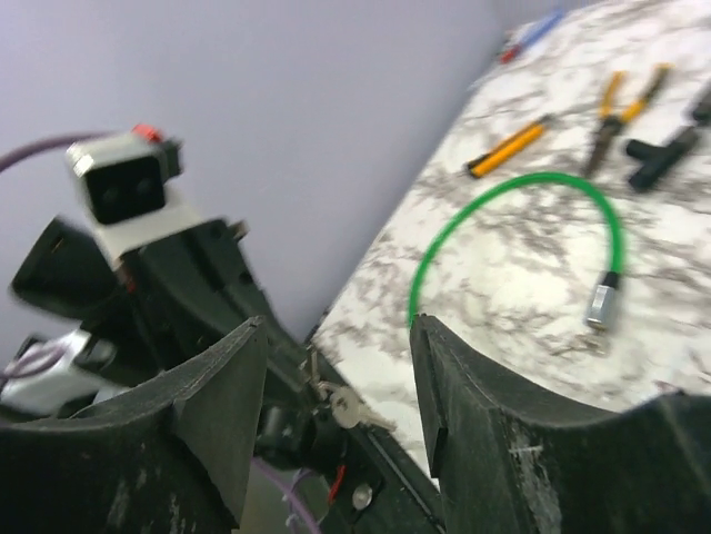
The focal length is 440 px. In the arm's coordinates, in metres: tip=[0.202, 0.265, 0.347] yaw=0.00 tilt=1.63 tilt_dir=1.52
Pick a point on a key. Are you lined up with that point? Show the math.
Key: pixel (349, 411)
Where the gripper would land if lowered straight down: (669, 524)
Offset right in the image ≈ -0.058 m
Offset up in the image ≈ 0.012 m
Image right, in the arm's axes = (cos(yaw), sin(yaw)) = (cos(0.00), sin(0.00)) = (1.000, 0.000)
Image up, in the arm's axes = (-sin(yaw), cos(yaw)) = (0.000, 1.000)
Move = offset right × image right + offset up × image up = -0.058 × (1.000, 0.000) + 0.012 × (0.000, 1.000) = (-0.058, 0.012) m
Goal = tip + move = (0.202, 0.265) + (-0.058, 0.012) = (0.144, 0.277) m
Distance to move = √((-0.058)² + 0.012²) = 0.059 m
Lined up (within 0.02 m)? 0.059 ≥ 0.02, so no
